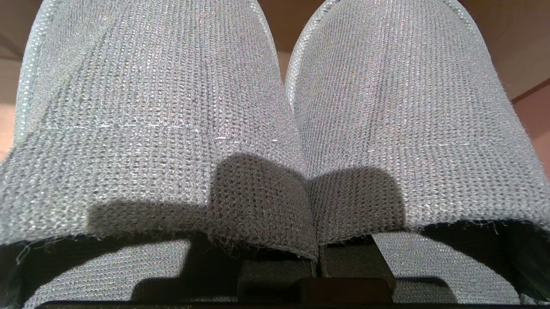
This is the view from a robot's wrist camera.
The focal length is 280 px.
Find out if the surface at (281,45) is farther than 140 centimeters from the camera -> No
